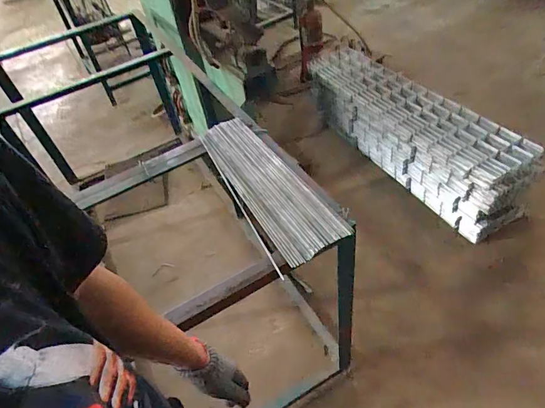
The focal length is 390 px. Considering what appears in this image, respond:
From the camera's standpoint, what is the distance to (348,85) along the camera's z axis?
6.646 ft

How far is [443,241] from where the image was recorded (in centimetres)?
178.1

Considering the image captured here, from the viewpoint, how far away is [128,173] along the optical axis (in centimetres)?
103.2

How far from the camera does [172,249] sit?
6.283ft

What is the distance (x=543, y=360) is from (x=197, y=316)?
4.315ft

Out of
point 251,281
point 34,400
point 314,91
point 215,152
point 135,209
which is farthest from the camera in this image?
point 314,91

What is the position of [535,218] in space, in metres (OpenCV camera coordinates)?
(1.240, 0.066, 1.834)

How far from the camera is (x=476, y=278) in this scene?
1.649 m

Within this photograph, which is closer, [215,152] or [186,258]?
[215,152]

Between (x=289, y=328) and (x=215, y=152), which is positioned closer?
(x=215, y=152)

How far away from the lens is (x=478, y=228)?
1.674 meters

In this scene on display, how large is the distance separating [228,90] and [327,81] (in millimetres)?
689

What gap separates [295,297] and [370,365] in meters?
0.384

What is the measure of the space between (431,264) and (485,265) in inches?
8.81

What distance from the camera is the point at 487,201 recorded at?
5.108 feet

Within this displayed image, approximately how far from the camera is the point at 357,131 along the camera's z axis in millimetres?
2083

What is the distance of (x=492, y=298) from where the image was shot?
158.4 cm

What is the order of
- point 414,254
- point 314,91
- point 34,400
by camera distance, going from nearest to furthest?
point 34,400 < point 414,254 < point 314,91

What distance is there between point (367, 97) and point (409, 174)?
43.4cm

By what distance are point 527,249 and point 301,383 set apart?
3.839ft

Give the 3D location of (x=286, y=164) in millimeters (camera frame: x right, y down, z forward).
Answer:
(35, -97, 966)

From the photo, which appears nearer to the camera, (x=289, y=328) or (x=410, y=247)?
(x=289, y=328)

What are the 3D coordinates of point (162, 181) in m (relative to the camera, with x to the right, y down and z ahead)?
(-0.568, -0.118, 2.014)
